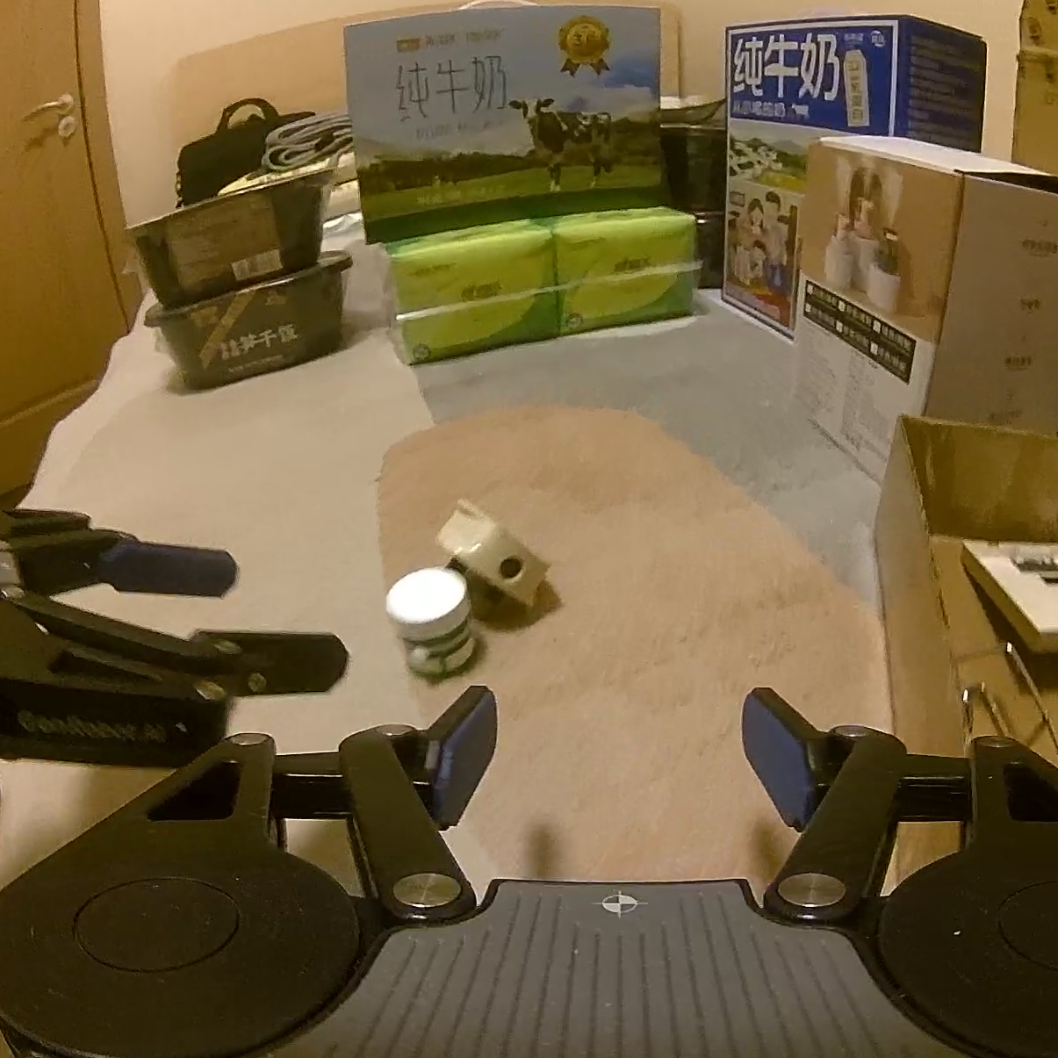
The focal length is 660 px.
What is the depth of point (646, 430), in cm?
40.2
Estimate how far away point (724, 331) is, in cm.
54.1
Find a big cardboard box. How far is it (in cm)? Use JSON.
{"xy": [949, 270], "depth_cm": 25.9}
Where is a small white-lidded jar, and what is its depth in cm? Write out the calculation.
Pixel: (427, 608)
Edge pixels: (422, 569), (438, 676)
Apparent size = sqrt((438 - 422)^2 + (676 - 569)^2) = 108 px
Actual size: about 4.2 cm
Depth = focal length * actual size / apparent size = 660 * 4.2 / 108 = 25.7 cm
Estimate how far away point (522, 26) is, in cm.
41.5
